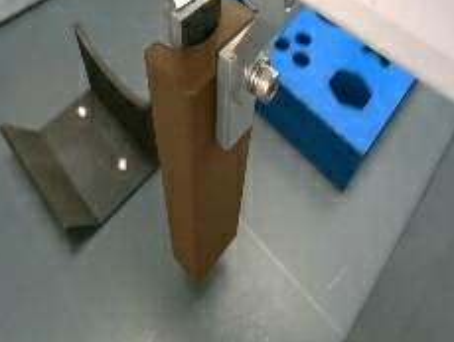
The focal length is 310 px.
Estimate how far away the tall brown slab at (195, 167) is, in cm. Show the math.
Physical size ~ 13.6 cm
Opposite edges: (192, 277), (199, 44)
Size in the image = sqrt((199 - 192)**2 + (277 - 44)**2) = 233 px
Depth = focal length * physical size / size in the image = 310 * 13.6 / 233 = 18.1 cm
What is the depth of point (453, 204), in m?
0.280
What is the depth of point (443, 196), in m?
0.292
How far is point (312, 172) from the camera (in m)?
0.328
